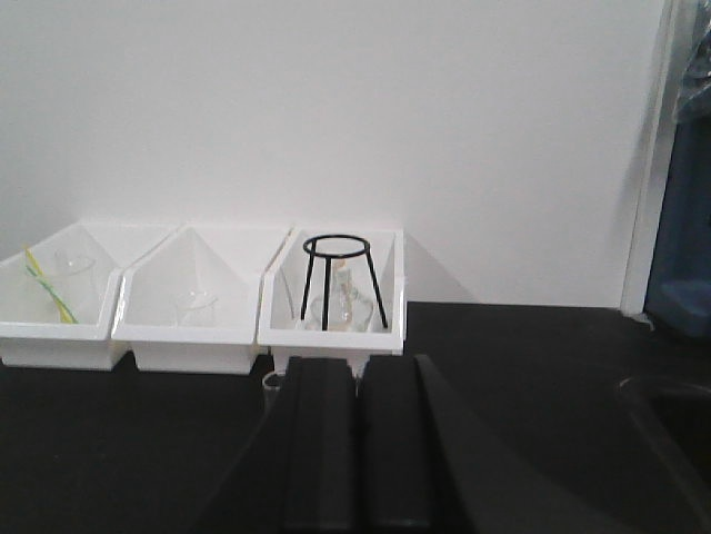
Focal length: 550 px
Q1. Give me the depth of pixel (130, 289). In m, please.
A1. Roughly 0.607 metres.

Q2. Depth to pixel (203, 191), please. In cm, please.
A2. Close to 76.9 centimetres.

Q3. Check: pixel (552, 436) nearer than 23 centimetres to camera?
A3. no

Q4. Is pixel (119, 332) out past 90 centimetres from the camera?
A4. no

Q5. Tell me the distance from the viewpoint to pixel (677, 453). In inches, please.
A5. Its depth is about 19.6 inches.

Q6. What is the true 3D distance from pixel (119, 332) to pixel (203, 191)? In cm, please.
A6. Estimated: 25.0 centimetres.

